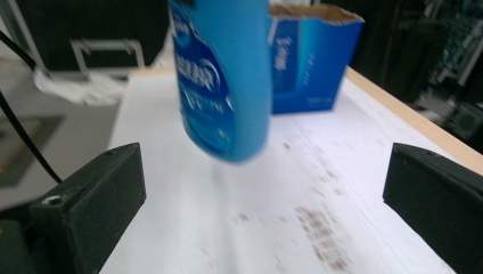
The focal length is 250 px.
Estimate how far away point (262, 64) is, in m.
0.15
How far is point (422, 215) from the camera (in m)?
0.08
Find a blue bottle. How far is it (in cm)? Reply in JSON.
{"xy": [219, 26], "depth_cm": 13.7}
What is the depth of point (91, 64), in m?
1.77
